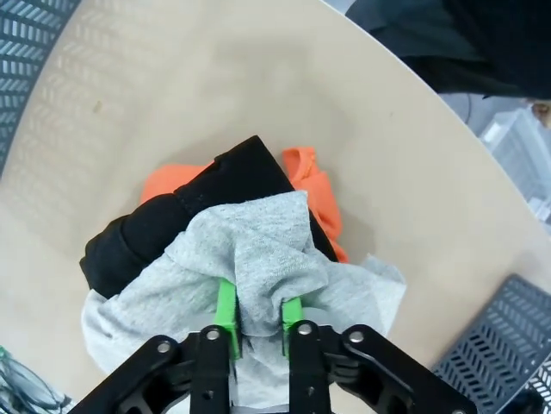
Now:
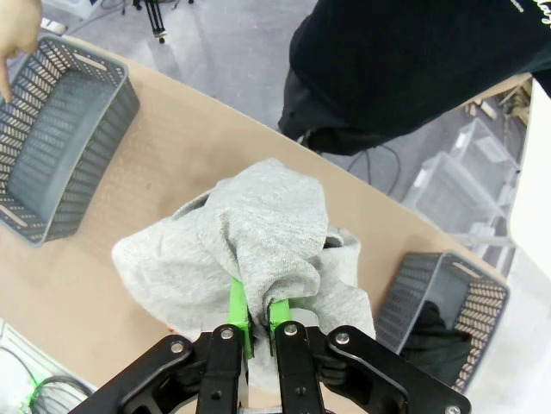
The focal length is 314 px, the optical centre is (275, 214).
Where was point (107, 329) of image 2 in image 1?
[49, 323]
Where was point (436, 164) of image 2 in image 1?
[514, 121]
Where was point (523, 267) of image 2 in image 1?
out of view
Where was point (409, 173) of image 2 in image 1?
[479, 122]
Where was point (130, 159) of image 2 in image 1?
[74, 58]
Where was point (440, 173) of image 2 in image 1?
[511, 132]
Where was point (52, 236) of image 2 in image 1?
out of view
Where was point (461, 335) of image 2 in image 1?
[532, 401]
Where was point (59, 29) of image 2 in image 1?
out of view
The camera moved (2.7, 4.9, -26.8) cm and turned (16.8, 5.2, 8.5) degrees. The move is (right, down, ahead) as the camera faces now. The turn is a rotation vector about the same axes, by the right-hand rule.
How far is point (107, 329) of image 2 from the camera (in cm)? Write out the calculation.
In image 1: (49, 323)
Lens distortion: too large to triangulate
Estimated depth: about 49.0 cm
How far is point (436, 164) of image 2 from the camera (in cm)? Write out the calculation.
In image 1: (514, 121)
Lens distortion: too large to triangulate
Estimated depth: about 142.1 cm
